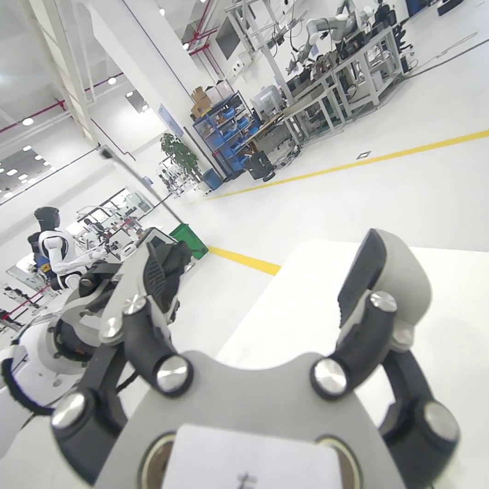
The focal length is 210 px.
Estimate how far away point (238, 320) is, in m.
1.456
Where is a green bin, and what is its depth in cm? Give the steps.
Location: (183, 233)
Opposite edges: (176, 227), (204, 255)
Apparent size = √((204 - 176)² + (255 - 227)²) = 40 px
Physical size ≈ 48.8 cm
Distance from the camera = focal length · physical size / apparent size = 210 · 48.8 / 40 = 256.2 cm
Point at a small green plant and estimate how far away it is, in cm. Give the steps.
Location: (172, 147)
Opposite edges: (161, 137), (199, 170)
Apparent size = √((199 - 161)² + (170 - 137)²) = 50 px
Physical size ≈ 121.5 cm
Distance from the camera = focal length · physical size / apparent size = 210 · 121.5 / 50 = 510.3 cm
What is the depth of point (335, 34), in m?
2.850
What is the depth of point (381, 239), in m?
0.082
